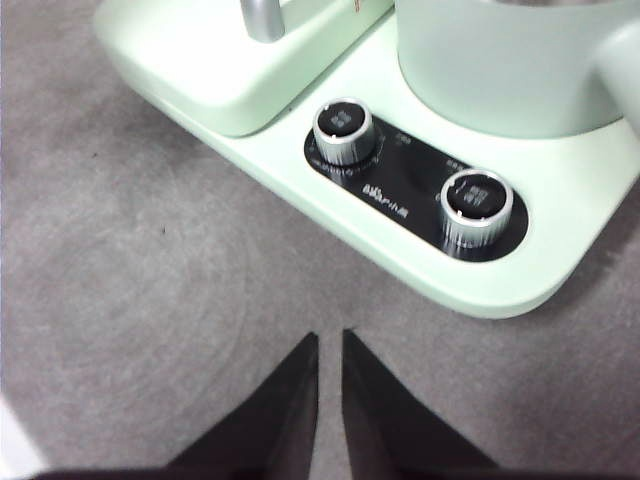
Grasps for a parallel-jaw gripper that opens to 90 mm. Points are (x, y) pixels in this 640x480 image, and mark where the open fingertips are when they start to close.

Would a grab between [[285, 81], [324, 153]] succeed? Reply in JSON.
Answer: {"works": false, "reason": "finger_hits_object"}

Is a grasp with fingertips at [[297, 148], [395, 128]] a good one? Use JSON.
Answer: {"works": true}

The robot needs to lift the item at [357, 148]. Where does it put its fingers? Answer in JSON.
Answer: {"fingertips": [[300, 149], [391, 128]]}

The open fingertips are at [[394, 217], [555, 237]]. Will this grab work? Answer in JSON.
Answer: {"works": true}

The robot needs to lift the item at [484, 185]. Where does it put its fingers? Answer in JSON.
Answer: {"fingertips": [[418, 205], [532, 222]]}

